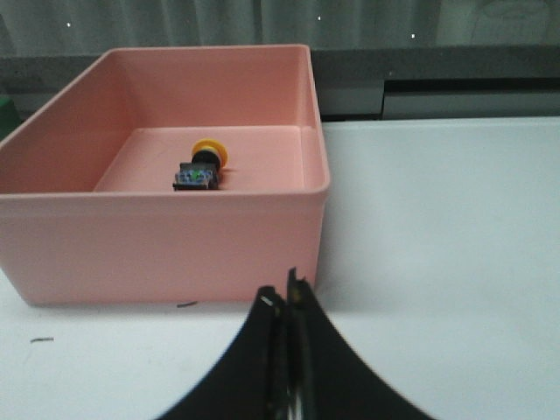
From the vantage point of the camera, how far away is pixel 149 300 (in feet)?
1.056

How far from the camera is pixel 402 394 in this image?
262 millimetres

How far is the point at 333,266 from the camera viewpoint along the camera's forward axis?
0.353 metres

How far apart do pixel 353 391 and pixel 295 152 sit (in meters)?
0.453

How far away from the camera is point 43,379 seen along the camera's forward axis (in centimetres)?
27.6

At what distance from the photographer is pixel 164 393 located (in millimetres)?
266

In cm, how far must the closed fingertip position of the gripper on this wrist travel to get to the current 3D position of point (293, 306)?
1.9

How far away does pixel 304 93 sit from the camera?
496 mm

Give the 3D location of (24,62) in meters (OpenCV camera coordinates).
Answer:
(-0.314, -0.170, 0.539)

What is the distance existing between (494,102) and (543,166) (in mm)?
139

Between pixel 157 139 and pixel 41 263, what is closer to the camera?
pixel 41 263

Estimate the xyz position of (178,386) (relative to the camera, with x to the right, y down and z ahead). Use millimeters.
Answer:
(-62, 116, 269)

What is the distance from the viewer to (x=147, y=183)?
46.3cm

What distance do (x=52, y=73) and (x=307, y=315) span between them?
56.9 cm

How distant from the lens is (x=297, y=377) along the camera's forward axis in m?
0.084

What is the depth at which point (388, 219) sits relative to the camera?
40.4 centimetres

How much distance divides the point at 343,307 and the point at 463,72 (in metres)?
0.374

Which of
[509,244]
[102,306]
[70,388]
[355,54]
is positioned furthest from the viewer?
[355,54]

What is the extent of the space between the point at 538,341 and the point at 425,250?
0.105 m

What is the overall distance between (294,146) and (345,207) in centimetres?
13.3

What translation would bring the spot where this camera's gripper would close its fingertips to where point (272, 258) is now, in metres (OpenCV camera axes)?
(-0.006, 0.008, 0.178)

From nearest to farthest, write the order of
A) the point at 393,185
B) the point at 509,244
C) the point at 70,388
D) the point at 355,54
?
the point at 70,388, the point at 509,244, the point at 393,185, the point at 355,54

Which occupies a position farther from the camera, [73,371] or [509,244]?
[509,244]

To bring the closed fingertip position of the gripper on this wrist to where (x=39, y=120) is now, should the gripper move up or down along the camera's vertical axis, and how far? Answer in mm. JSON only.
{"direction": "up", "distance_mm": 99}

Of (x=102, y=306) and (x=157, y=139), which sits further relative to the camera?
(x=157, y=139)

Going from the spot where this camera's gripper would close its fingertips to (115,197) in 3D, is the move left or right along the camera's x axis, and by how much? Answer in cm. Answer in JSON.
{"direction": "left", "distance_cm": 10.0}

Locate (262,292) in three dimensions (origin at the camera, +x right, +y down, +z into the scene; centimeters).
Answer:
(-0.4, 2.3, 10.8)
